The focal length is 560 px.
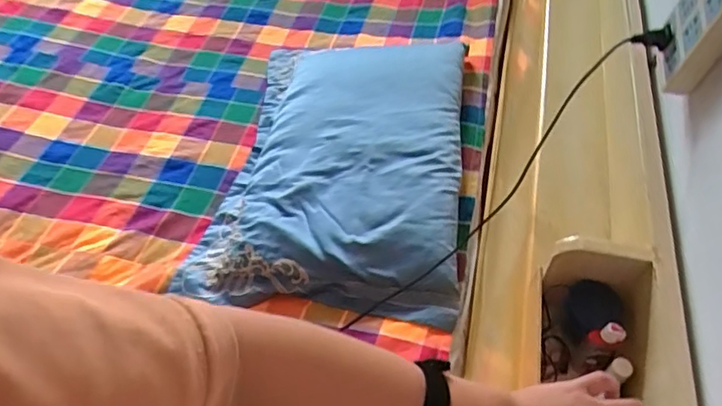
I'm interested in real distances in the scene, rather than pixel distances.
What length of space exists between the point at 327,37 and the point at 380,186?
663 millimetres

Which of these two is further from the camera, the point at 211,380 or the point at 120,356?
the point at 211,380

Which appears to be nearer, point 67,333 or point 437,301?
point 67,333

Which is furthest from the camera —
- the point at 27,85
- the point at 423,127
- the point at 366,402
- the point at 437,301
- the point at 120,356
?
the point at 27,85

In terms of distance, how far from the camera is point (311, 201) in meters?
1.054

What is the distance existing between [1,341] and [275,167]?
0.930 m

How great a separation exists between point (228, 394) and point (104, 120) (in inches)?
44.35

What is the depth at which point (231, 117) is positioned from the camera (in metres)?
1.328

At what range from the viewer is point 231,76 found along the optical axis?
1425 millimetres

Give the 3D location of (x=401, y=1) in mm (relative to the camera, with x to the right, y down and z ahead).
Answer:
(120, -603, 1683)

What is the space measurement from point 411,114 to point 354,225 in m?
0.309

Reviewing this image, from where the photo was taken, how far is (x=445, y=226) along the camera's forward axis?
100.6 centimetres

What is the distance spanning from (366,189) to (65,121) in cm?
70.2

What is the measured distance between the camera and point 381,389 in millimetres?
358

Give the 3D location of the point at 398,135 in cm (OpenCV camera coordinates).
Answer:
(7.7, -13.8, 114.6)

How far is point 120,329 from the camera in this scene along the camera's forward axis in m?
0.260

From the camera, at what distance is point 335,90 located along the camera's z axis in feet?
4.071

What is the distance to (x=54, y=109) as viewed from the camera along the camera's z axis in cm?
127.6

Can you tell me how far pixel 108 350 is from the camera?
24.8 cm

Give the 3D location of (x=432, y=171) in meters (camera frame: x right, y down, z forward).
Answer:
(0.137, -0.059, 1.078)

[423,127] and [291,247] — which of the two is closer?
[291,247]

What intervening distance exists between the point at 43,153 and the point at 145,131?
212 mm

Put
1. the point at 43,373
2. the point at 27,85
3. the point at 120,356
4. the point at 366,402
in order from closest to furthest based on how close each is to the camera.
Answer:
the point at 43,373 < the point at 120,356 < the point at 366,402 < the point at 27,85
